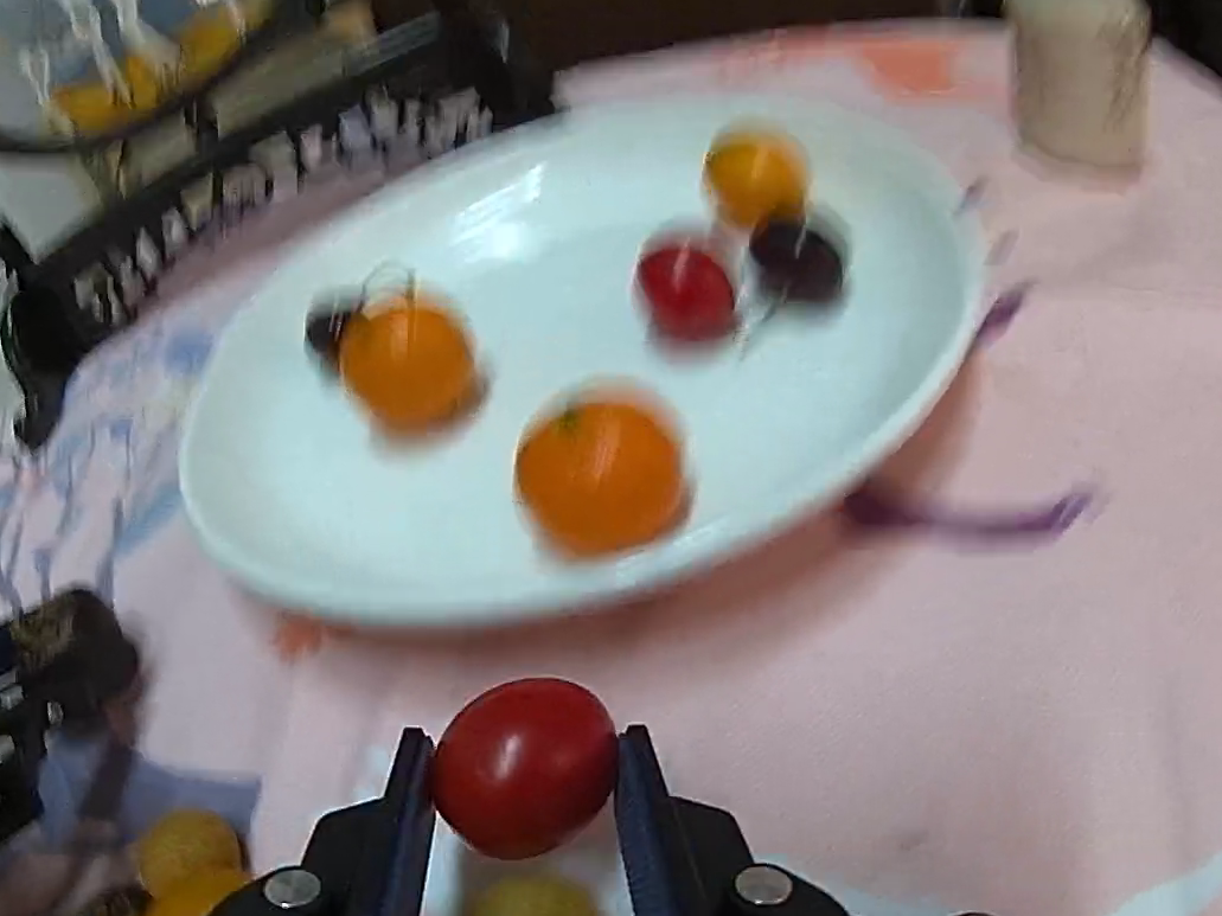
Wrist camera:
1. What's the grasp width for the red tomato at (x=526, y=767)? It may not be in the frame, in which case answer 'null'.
32mm.
